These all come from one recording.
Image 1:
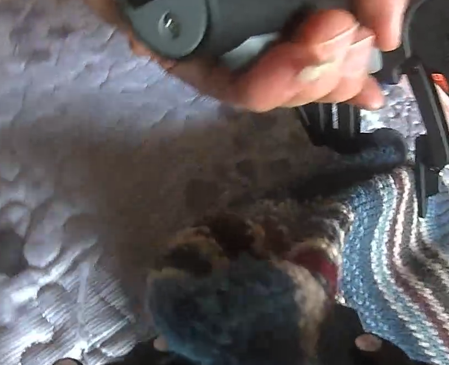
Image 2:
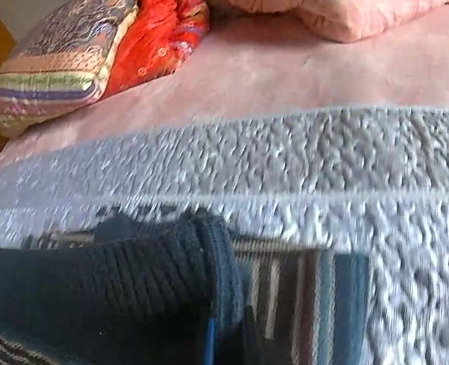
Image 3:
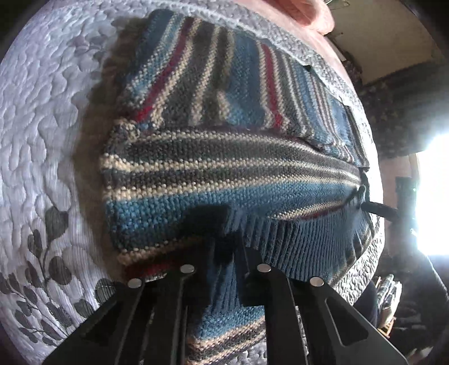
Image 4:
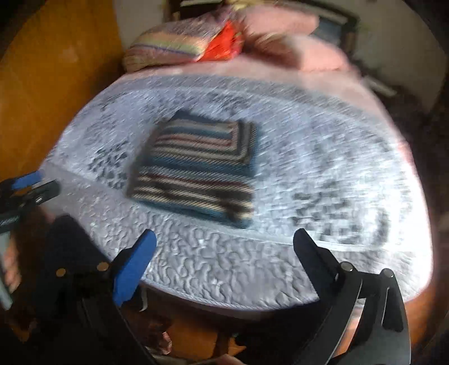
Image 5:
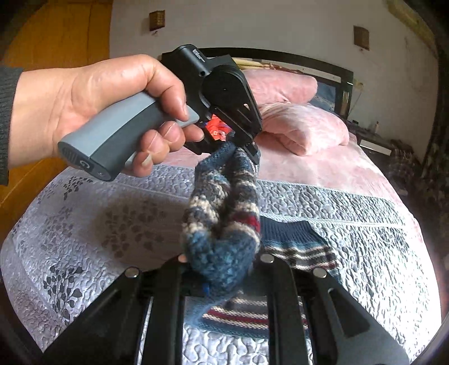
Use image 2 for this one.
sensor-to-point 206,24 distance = 784 millimeters
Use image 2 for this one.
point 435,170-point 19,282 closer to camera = Point 19,282
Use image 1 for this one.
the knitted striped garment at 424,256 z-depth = 217 millimeters
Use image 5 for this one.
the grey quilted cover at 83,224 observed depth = 370 millimeters
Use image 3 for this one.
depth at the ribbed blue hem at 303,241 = 169 millimeters
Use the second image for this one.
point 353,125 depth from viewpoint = 400 millimeters
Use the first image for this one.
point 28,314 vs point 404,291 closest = Point 28,314
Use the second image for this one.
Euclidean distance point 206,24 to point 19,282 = 789 millimeters
